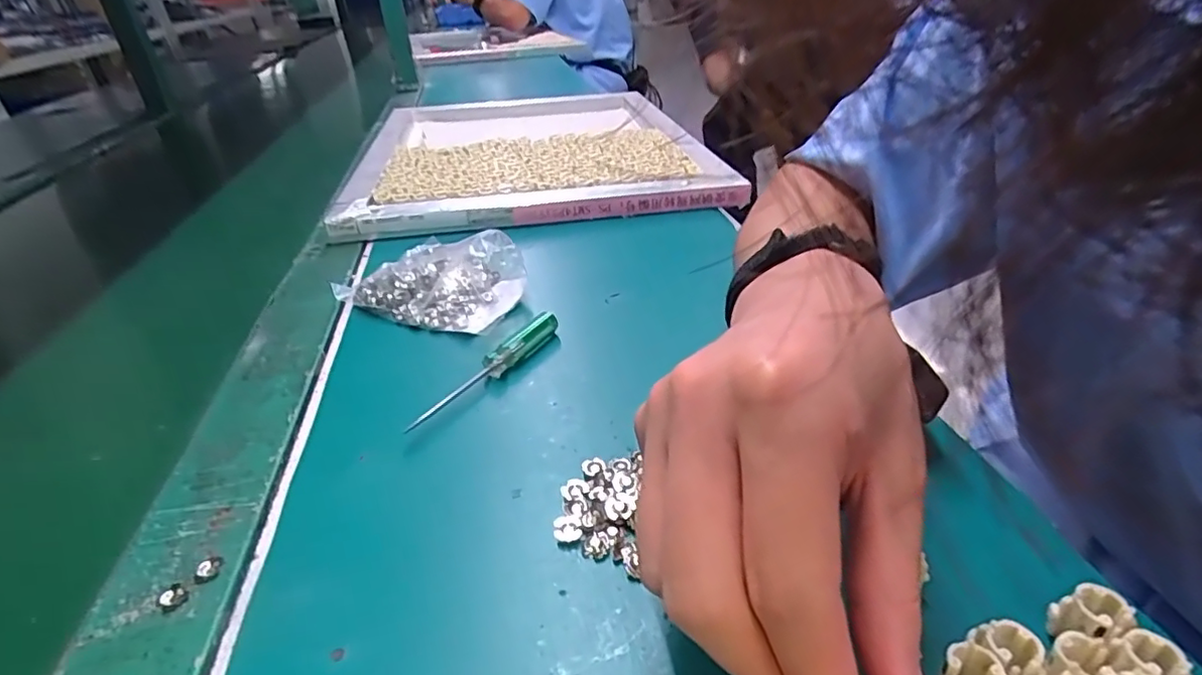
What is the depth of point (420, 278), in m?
0.383
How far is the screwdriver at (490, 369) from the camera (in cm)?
32.8
